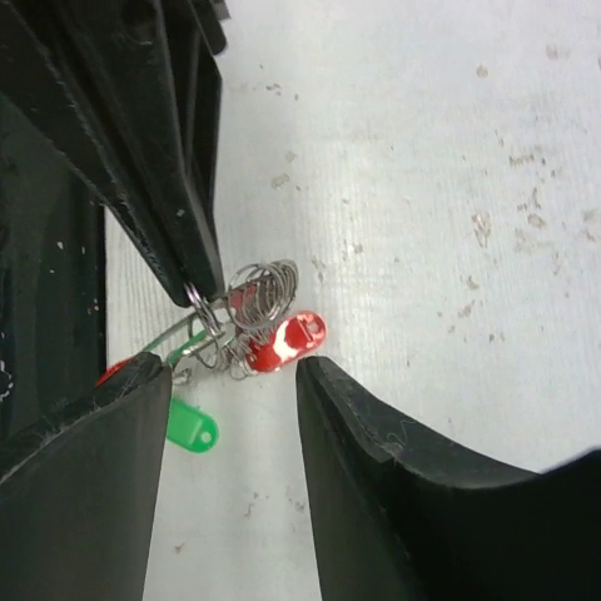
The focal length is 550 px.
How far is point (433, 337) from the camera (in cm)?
31.2
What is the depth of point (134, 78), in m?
0.127
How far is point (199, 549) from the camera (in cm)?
30.0
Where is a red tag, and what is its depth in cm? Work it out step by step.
Position in the image: (298, 334)
Opposite edges: (249, 364), (322, 320)
Size in the image = √((322 − 249)² + (364 − 320)²) = 85 px
Real size ≈ 4.9 cm
Distance = focal length × real size ÷ size in the image = 550 × 4.9 ÷ 85 = 31.7 cm
